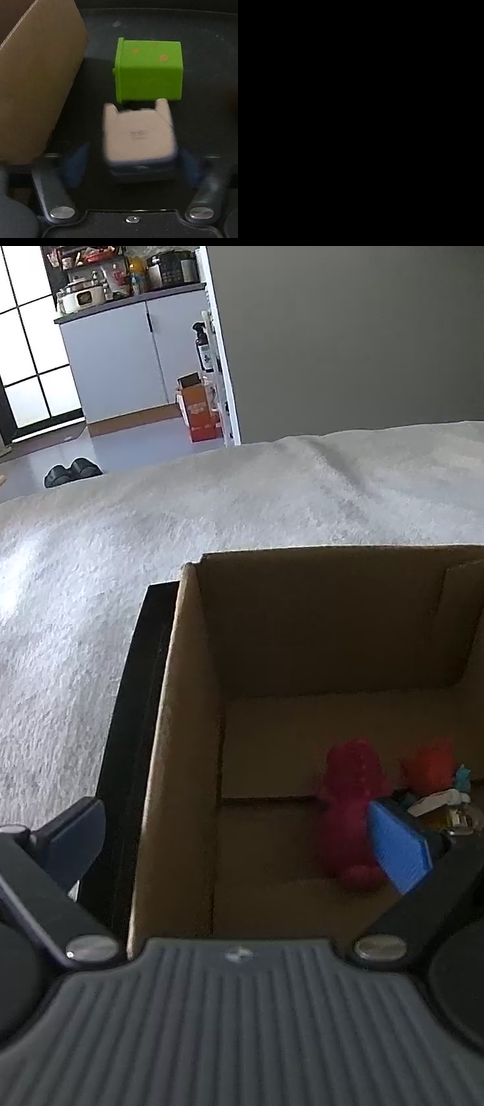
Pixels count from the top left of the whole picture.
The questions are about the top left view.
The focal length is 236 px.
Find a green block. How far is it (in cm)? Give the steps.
Position in the image: (148, 73)
Opposite edges: (112, 70), (183, 70)
Size in the image = 183 - 112 = 71 px
Actual size ~ 4.5 cm
Distance from the camera = focal length * actual size / size in the image = 236 * 4.5 / 71 = 15.0 cm
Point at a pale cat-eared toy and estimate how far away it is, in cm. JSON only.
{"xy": [138, 136], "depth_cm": 12.5}
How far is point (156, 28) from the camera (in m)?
0.235
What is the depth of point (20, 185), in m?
0.076
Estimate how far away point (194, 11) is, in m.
0.244
